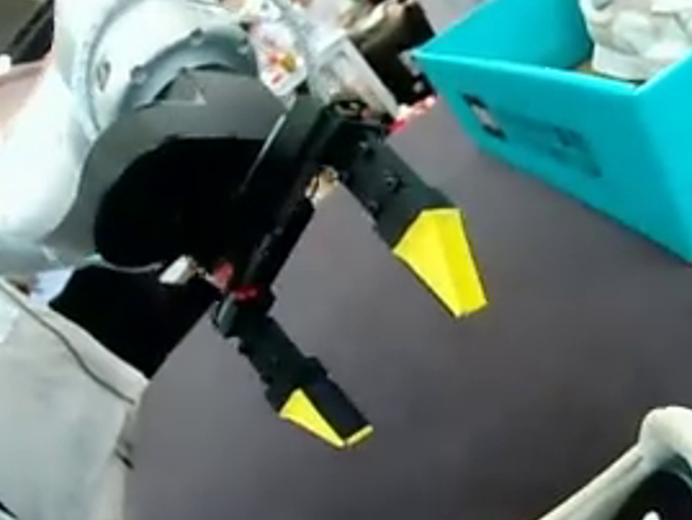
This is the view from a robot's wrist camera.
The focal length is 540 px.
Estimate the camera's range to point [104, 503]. Around 33.2 inches
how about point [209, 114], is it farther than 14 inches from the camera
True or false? False
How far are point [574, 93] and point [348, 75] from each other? Around 95.3 inches
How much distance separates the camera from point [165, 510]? Around 23.2 inches
